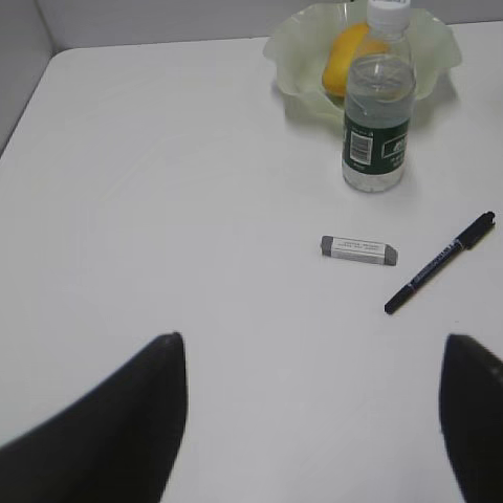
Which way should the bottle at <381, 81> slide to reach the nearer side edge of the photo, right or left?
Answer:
right
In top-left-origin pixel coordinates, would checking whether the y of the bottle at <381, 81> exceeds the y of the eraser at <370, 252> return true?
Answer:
no
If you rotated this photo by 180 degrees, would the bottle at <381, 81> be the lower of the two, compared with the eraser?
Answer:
yes
